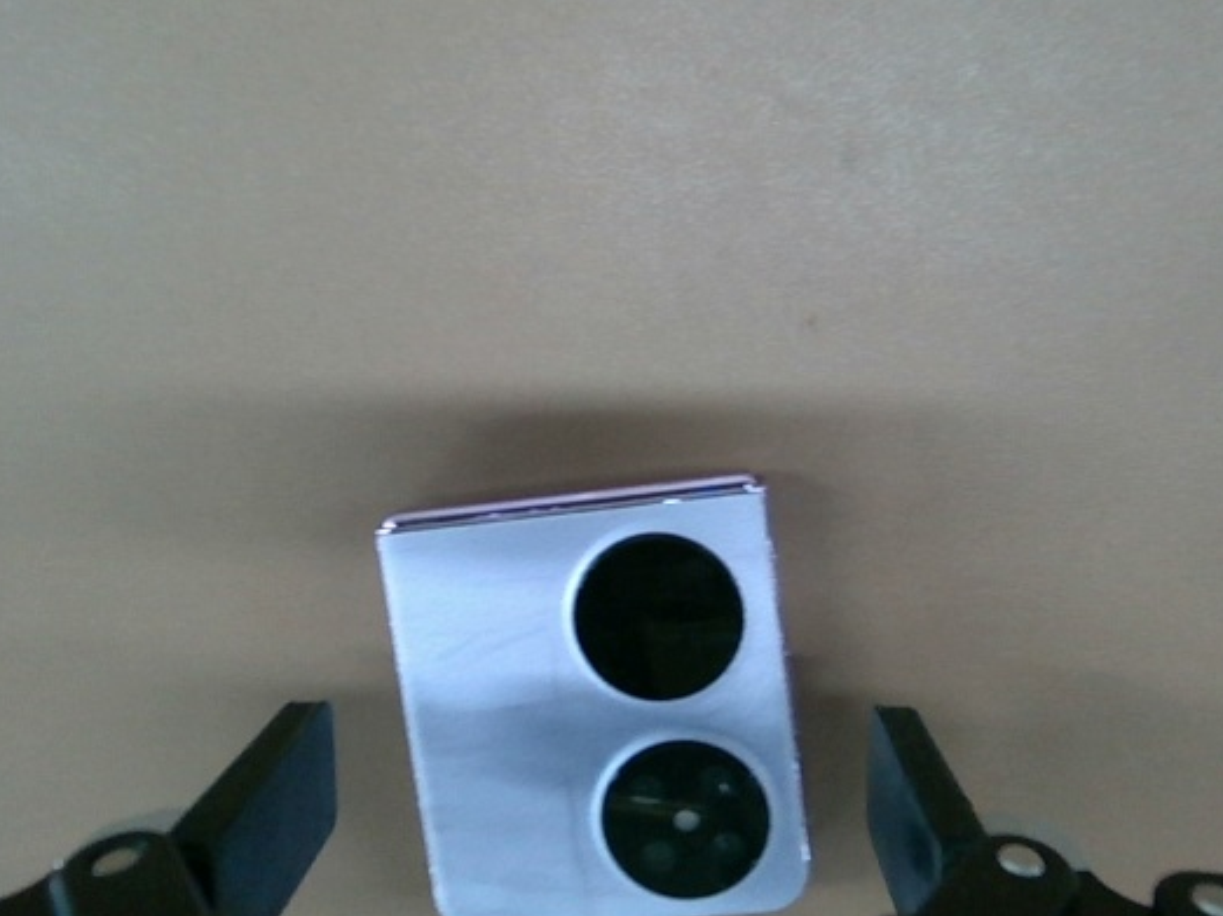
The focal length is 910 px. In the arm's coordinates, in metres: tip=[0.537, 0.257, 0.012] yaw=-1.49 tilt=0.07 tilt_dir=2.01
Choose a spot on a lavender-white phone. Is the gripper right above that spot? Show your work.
Lavender-white phone: pixel (596, 713)
Spot straight below the gripper: (608, 709)
Offset right in the picture ≈ -0.002 m
Offset up in the picture ≈ -0.001 m
Picture right, in the arm's axes = (cos(yaw), sin(yaw)) = (cos(-1.49), sin(-1.49)) = (0.081, -0.997)
Picture up, in the arm's axes = (-sin(yaw), cos(yaw)) = (0.997, 0.081)
Move = offset right × picture right + offset up × picture up = -0.002 × (0.081, -0.997) + (-0.001) × (0.997, 0.081) = (-0.001, 0.002) m
New position = tip + move = (0.537, 0.257) + (-0.001, 0.002) = (0.536, 0.259) m
Distance to move = √((-0.001)² + 0.002²) = 0.002 m
Lined up (within 0.02 m)? 0.002 < 0.02, so yes
